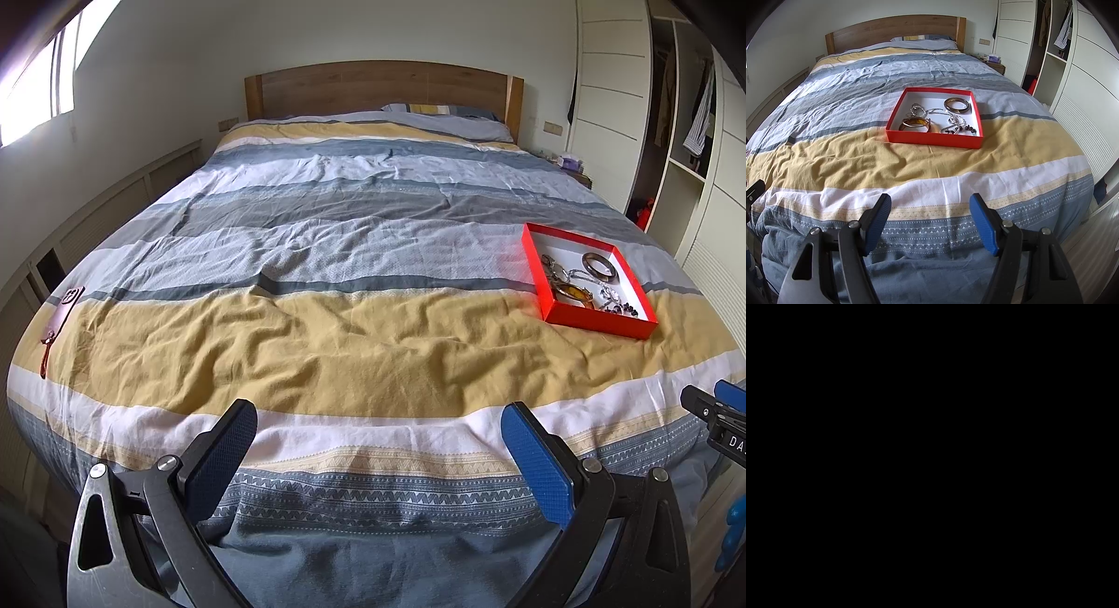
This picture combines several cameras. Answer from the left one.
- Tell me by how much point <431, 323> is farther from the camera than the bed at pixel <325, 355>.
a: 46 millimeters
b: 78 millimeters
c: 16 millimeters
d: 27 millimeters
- a
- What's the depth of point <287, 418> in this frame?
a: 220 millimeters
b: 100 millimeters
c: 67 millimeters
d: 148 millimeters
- a
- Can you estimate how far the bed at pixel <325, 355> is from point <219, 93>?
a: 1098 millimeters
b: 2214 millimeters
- b
